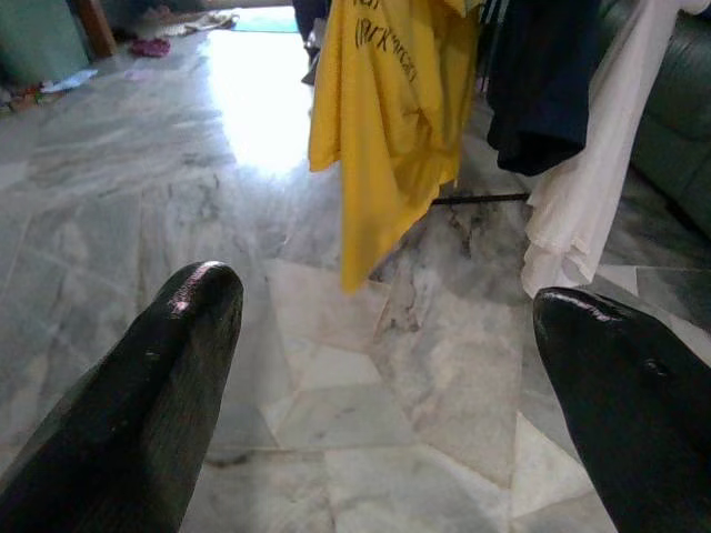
Operator: Could you estimate how far the surface at <662, 274> is from the camera, in millimeters? Roughly is fine. Just the number.
Robot: 1105
Operator: The surface at <309, 501> is how far from the surface at <673, 496>, in millimeters? Roughly is fine. Just the number.
Robot: 789
Operator: The surface at <378, 456> or the surface at <454, 274>: which one is nearer the camera?
Robot: surface at <378, 456>
Operator: Which would the camera see as farther away: the surface at <360, 162> or the surface at <673, 496>?
Robot: surface at <360, 162>
Operator: Say the depth of the surface at <309, 501>. (Unit: millimeters) Roughly is fine. Just the number.
Robot: 751
Operator: Report the depth value at the surface at <549, 347>. (Unit: millimeters) Roughly is fine. Just the number.
Robot: 95
Operator: In the actual world, the surface at <454, 274> is how far from the surface at <378, 456>, in millimeters? Roughly is fine. Just the number.
Robot: 493
